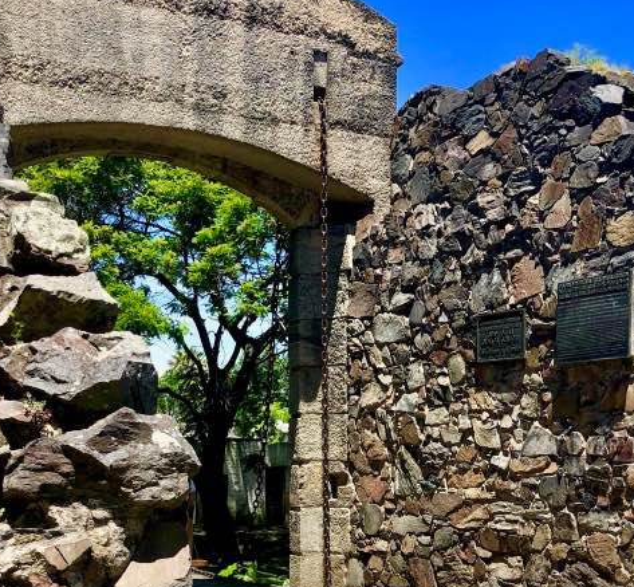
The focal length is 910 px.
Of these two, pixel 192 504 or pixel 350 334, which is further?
pixel 350 334

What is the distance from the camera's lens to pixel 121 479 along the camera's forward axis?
119 inches

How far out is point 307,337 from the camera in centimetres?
879

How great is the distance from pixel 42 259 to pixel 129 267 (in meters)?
10.0

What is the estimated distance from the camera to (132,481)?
3027mm

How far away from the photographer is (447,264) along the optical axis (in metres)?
7.67

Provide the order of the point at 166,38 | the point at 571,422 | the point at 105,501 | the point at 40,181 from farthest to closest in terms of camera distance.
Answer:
the point at 40,181
the point at 166,38
the point at 571,422
the point at 105,501

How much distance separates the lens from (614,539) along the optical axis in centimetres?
598

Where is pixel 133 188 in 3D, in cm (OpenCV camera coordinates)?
(-280, -160, 1401)

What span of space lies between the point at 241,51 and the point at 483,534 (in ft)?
15.0

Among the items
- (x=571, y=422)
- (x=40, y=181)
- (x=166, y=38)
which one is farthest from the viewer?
(x=40, y=181)

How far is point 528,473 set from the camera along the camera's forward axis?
6683 millimetres

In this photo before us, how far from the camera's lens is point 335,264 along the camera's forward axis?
28.9 ft

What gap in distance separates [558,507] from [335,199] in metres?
3.74

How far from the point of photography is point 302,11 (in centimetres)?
846

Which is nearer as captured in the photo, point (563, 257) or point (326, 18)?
point (563, 257)

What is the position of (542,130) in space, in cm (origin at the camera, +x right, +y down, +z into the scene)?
(171, -124, 702)

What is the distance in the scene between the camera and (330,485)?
27.7 feet

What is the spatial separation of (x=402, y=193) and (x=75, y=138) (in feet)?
9.69

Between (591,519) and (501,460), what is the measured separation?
929 millimetres

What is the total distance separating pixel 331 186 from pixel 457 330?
6.45 feet

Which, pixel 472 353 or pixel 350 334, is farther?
pixel 350 334

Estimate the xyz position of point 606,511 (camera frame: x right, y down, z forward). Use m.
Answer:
(1.94, 1.46, 6.06)
